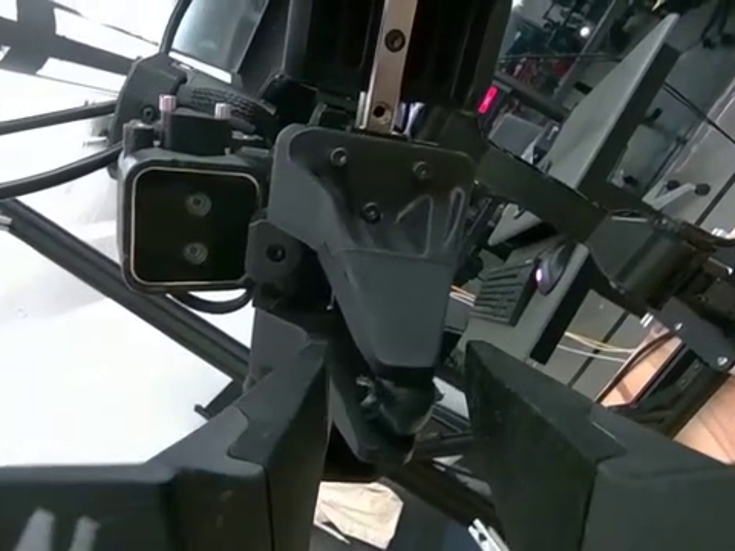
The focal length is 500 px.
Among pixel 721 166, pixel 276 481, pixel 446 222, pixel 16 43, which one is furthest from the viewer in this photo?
pixel 721 166

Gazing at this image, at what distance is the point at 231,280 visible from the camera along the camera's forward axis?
0.199 m

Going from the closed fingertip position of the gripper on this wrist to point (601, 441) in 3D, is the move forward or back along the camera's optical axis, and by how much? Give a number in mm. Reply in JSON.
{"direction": "back", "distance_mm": 46}

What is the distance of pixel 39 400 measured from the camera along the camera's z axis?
2842 mm

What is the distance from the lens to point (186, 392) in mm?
3095

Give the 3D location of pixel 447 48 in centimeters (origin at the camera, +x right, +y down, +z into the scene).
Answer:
(2.6, -7.4, 16.2)

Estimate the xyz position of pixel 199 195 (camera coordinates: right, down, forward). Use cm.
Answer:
(-6.3, -3.0, 18.6)

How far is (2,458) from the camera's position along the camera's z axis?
104.81 inches

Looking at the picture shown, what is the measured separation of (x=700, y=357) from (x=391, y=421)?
21.09 inches

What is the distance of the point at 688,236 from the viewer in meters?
0.485

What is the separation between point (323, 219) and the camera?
14.6 centimetres

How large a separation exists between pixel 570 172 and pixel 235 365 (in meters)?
0.741

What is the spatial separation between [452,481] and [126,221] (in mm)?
545

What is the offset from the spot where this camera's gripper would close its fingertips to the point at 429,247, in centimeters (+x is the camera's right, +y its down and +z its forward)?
(1.0, -2.7, 3.4)

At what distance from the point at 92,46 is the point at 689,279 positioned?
1353mm

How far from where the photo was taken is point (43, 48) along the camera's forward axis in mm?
1054

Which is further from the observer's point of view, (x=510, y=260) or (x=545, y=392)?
(x=510, y=260)

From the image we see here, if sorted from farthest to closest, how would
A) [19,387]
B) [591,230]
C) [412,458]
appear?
[19,387], [412,458], [591,230]

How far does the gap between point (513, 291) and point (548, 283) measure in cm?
14.7

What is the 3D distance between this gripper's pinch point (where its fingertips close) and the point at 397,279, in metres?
0.030

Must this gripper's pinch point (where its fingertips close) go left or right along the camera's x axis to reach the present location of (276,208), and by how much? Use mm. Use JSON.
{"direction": "left", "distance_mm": 37}

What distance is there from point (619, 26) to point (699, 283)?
3272mm

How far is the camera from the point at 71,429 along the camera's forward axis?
277.2 centimetres

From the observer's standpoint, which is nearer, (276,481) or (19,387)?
(276,481)

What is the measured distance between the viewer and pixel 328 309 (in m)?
0.182

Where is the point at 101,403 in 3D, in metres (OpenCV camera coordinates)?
(-1.589, 0.765, 2.914)

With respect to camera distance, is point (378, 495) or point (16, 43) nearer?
point (16, 43)
